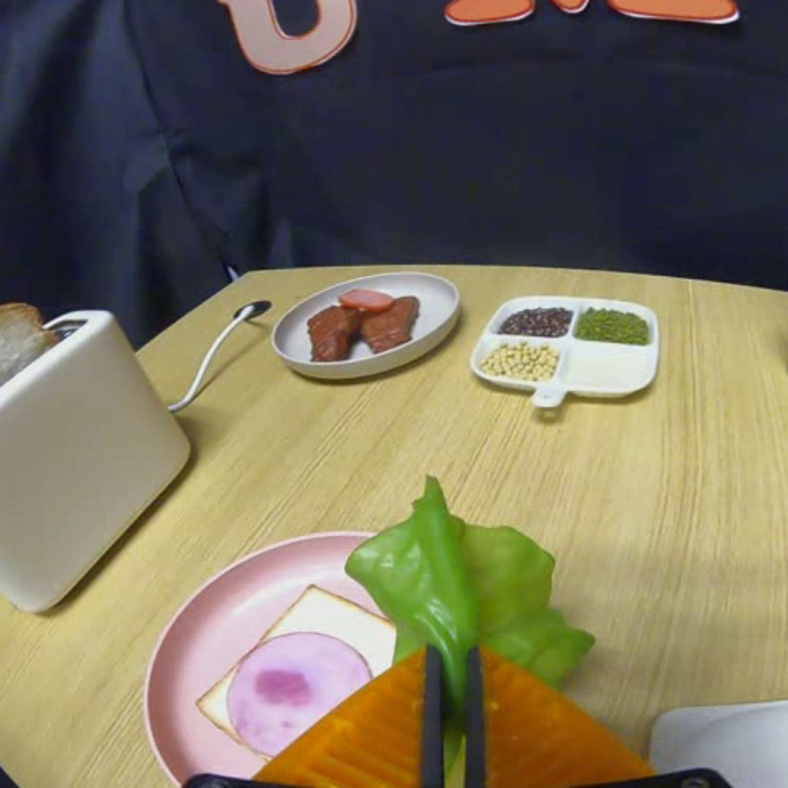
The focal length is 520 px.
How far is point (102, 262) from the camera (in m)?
0.84
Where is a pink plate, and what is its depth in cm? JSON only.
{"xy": [246, 594], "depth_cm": 29.0}
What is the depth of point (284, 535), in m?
0.35
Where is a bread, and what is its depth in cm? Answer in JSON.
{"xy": [324, 614], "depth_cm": 24.0}
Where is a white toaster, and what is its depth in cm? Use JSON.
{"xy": [27, 479], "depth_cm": 26.8}
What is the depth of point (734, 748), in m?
0.18
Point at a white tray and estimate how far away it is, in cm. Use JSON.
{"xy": [602, 367], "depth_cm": 41.8}
